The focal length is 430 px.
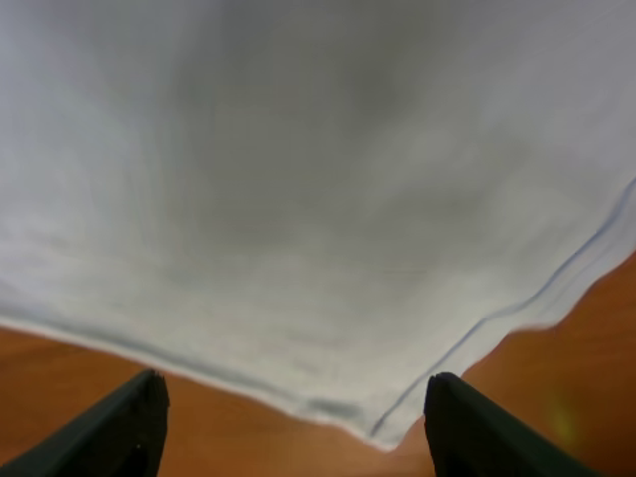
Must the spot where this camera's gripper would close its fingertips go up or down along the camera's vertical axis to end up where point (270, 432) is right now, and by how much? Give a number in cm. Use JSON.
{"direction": "down", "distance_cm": 7.4}

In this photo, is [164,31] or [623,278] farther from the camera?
[623,278]

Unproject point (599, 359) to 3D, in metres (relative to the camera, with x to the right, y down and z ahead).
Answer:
(0.128, 0.055, 0.201)

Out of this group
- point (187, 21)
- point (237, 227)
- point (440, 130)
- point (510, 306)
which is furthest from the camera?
point (510, 306)

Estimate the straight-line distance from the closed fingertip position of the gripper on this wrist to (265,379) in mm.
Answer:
120

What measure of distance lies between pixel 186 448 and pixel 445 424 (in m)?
0.214

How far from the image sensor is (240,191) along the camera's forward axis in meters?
0.143

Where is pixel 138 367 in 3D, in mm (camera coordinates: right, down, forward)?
(-86, 62, 202)

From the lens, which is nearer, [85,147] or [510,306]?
[85,147]

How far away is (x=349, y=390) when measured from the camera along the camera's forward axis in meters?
0.214

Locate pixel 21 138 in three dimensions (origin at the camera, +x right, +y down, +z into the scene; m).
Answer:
(-0.093, -0.032, 0.129)

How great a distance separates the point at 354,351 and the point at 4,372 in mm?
173

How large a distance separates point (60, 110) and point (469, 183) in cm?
13.0

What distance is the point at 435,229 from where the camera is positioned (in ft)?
0.506

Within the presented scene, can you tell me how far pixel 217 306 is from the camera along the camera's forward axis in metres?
0.177

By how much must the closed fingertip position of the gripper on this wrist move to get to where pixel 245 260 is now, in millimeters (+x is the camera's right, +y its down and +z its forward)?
(-22, -26, 67)

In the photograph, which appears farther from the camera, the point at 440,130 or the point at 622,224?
the point at 622,224

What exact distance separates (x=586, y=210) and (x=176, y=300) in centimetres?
15.5

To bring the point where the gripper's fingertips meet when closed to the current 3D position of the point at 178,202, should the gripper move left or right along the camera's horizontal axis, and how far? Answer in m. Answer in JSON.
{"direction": "left", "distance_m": 0.043}

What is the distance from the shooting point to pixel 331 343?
19.2cm

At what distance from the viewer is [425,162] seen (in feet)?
0.452

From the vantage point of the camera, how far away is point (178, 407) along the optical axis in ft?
0.732

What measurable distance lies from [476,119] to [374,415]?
163 mm

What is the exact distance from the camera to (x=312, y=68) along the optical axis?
0.391ft

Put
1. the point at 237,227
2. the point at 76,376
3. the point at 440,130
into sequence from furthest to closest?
the point at 76,376
the point at 237,227
the point at 440,130

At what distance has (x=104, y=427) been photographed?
0.212ft

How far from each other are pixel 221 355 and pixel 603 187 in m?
0.163
